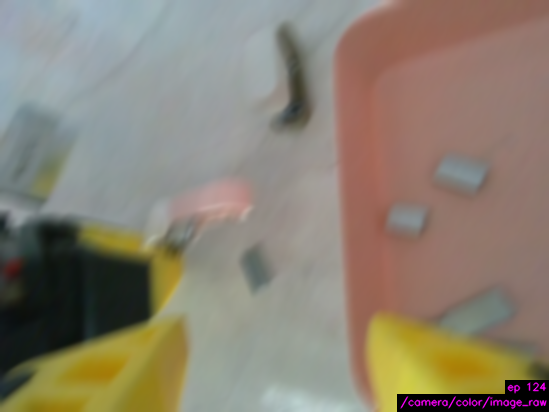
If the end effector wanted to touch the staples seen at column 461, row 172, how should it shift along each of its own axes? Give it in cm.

right 8.9 centimetres / up 1.6 centimetres / forward 8.4 centimetres

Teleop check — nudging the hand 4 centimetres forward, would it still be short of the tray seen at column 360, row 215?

yes

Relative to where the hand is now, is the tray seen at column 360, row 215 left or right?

right

